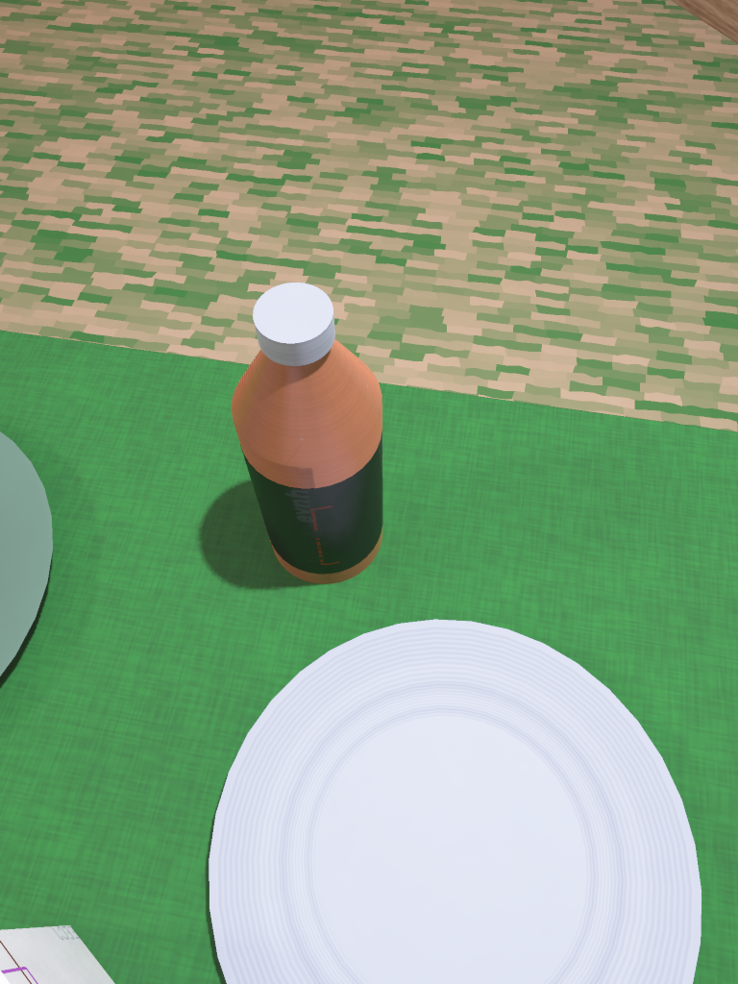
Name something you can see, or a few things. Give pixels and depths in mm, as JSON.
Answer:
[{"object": "bottle", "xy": [311, 438], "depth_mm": 304}]

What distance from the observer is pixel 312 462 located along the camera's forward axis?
310mm

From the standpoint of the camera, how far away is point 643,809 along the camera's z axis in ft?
1.158

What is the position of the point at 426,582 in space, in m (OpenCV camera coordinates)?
(0.033, 0.052, 0.424)

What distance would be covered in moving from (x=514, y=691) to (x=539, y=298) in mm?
1522

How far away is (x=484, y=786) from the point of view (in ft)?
1.205

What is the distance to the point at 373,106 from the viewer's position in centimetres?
212.4

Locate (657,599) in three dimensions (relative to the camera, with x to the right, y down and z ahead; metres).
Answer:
(0.162, 0.060, 0.417)

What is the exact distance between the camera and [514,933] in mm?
337

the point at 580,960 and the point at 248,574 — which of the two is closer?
the point at 580,960

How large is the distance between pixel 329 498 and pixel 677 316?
1623 millimetres

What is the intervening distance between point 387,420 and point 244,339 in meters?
1.307

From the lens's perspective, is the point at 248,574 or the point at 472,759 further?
the point at 248,574

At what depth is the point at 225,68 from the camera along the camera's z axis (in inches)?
87.51

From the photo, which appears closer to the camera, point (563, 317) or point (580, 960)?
point (580, 960)

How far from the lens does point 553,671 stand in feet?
1.260

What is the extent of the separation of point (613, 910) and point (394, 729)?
12.7 centimetres

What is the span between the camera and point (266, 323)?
0.902 ft
